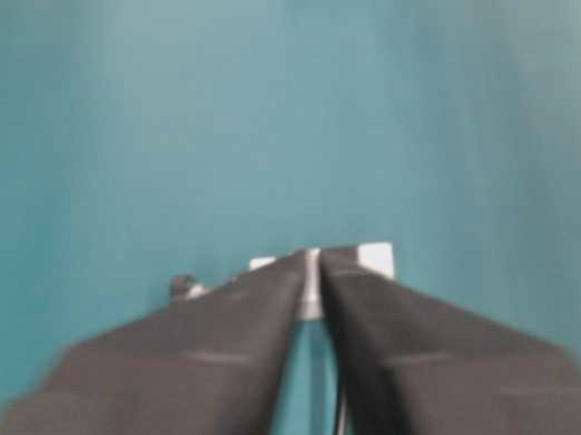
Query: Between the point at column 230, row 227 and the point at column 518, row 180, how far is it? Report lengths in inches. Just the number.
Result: 5.9
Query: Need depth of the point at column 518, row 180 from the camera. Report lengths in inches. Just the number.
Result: 14.1
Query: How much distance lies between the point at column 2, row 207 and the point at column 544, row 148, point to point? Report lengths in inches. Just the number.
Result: 11.6
